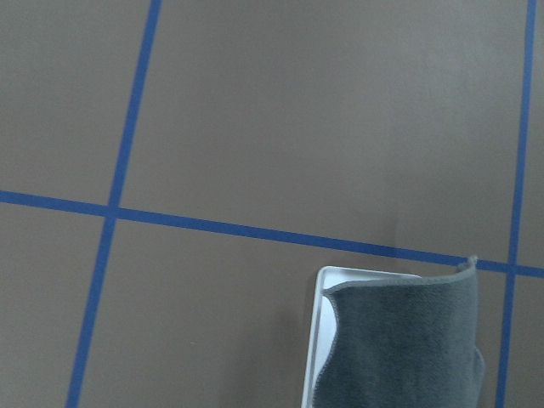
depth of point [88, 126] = 14.0 inches
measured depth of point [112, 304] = 13.6 inches
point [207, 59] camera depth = 14.9 inches
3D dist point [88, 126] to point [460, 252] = 14.9 inches
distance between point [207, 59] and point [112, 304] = 9.5 inches
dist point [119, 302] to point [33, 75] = 8.5 inches
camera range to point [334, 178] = 15.3 inches
